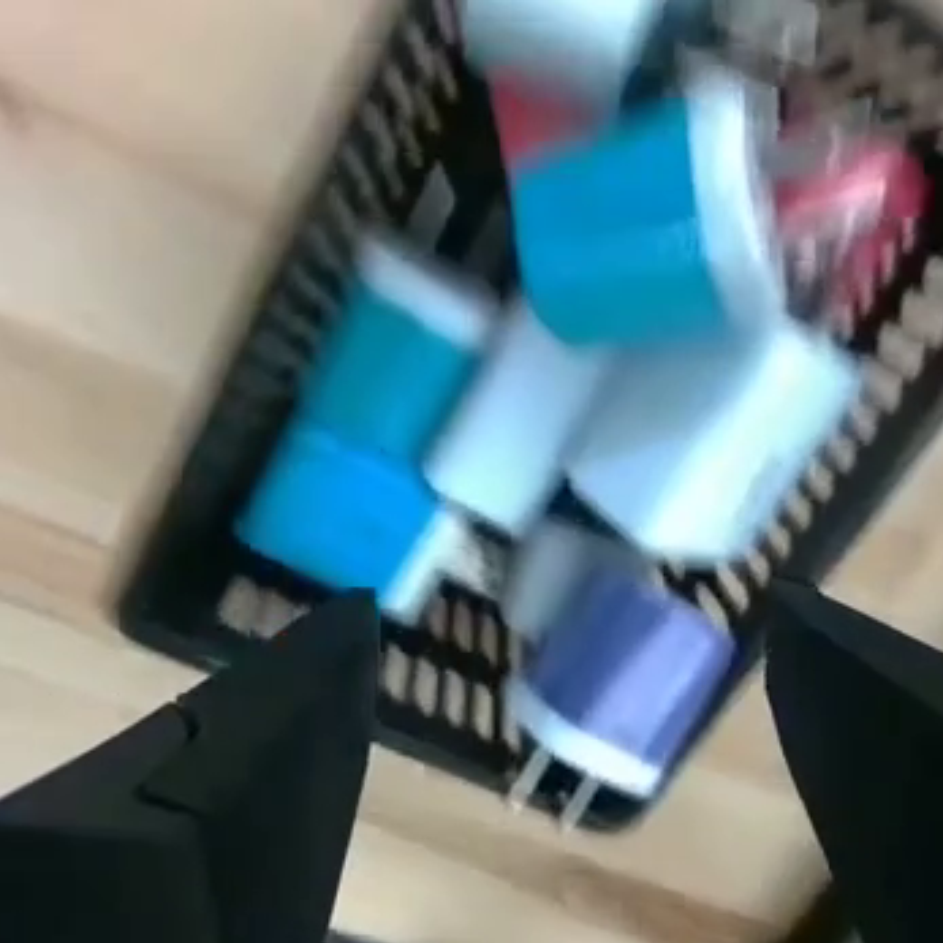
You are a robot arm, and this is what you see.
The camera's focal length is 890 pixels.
1. If this photo were printed mirror-reversed across a two-page spread, which page would the small purple plug-in charger at (615, 683) be on, right or left?
left
2. Sliding the small purple plug-in charger at (615, 683) straight sideways out of the frame, which way is the longer trip, right or left?
left
